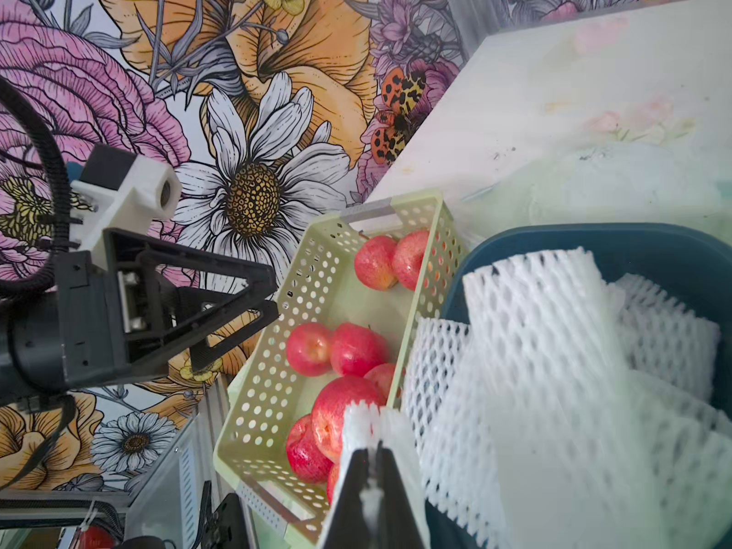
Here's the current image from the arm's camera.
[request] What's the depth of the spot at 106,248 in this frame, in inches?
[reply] I'd estimate 5.9 inches.
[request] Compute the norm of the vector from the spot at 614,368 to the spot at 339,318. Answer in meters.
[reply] approx 0.337 meters
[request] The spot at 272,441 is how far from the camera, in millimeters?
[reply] Close to 369 millimeters.
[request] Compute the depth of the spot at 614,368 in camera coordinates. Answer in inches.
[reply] 4.3 inches from the camera.
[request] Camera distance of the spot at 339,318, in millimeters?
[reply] The camera is 421 millimeters from the spot at 339,318.
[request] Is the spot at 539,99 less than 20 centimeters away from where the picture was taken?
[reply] no
